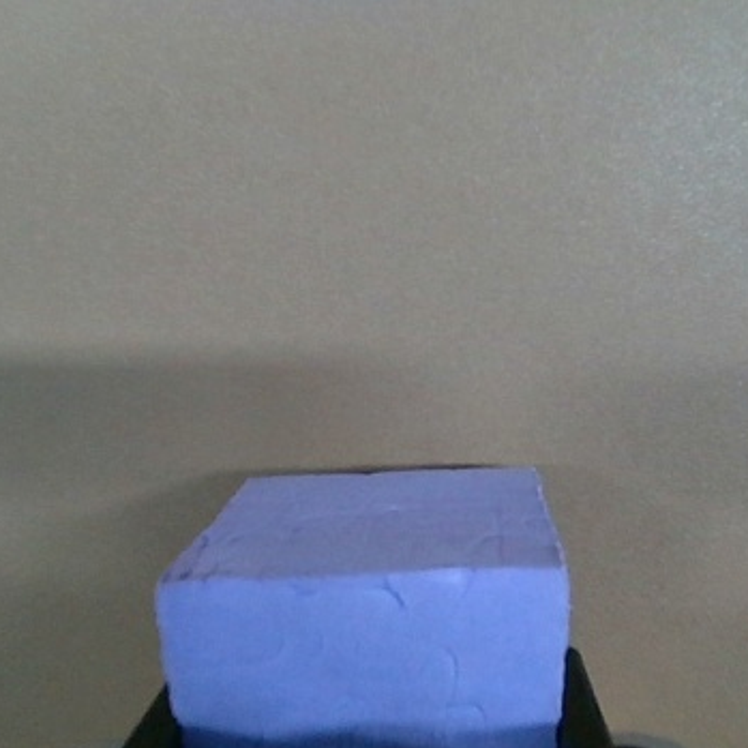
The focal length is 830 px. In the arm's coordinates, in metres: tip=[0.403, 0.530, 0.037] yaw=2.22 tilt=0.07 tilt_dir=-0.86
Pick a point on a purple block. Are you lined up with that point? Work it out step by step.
Purple block: pixel (363, 626)
Where the gripper would land: (383, 680)
Gap right in the image: about 0.000 m
Gap up in the image: about 0.024 m
Image right, in the arm's axes = (cos(yaw), sin(yaw)) = (cos(2.22), sin(2.22)) = (-0.605, 0.797)
Image up, in the arm's axes = (-sin(yaw), cos(yaw)) = (-0.797, -0.605)
Move = gap right * image right + gap up * image up = 0.000 * (-0.605, 0.797) + 0.024 * (-0.797, -0.605) = (-0.019, -0.015) m
Target = tip + move = (0.403, 0.530) + (-0.019, -0.015) = (0.384, 0.515) m
Length of the move = sqrt((-0.019)^2 + (-0.015)^2) = 0.024 m
Lined up (within 0.02 m)? 0.024 >= 0.02, so no
